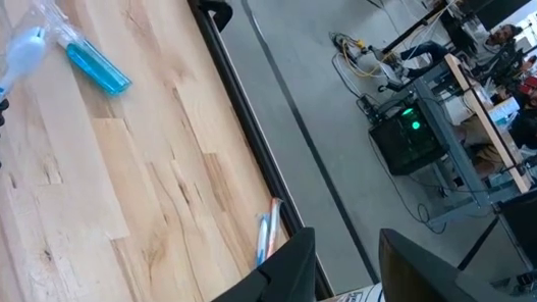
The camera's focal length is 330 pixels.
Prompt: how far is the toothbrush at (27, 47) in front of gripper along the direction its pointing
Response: The toothbrush at (27, 47) is 11.0 cm ahead.

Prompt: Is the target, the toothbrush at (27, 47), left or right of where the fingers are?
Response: Left, no doubt.

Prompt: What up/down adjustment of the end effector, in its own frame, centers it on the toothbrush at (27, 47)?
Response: Move the gripper 6.3 cm up.

